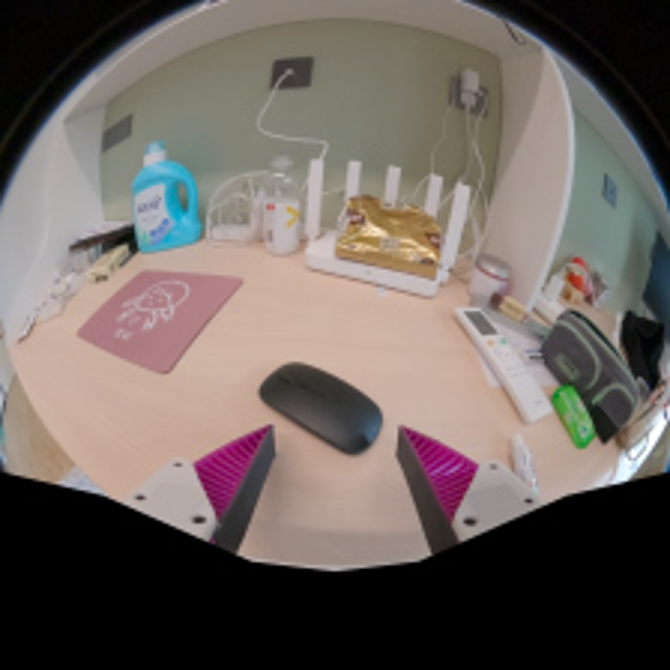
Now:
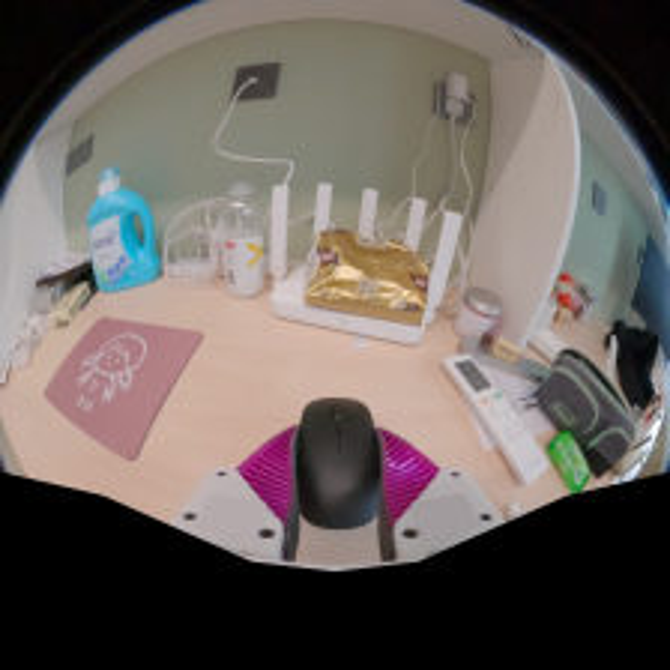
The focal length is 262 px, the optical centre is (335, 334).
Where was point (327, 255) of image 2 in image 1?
[356, 216]
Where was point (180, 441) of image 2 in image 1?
[217, 356]
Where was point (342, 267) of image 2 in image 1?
[368, 227]
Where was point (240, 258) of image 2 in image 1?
[279, 219]
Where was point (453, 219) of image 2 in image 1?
[463, 190]
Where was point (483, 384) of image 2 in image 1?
[489, 330]
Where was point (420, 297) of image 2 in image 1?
[434, 254]
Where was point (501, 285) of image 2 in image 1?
[510, 255]
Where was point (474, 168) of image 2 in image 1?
[487, 154]
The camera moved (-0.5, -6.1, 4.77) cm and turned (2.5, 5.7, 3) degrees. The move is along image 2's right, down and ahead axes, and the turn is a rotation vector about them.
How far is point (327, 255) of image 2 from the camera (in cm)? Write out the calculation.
Match in image 1: (356, 216)
Lens distortion: too large to triangulate
Depth ~ 33.3 cm
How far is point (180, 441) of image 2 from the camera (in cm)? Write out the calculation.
Match in image 1: (217, 356)
Lens distortion: too large to triangulate
Depth ~ 20.5 cm
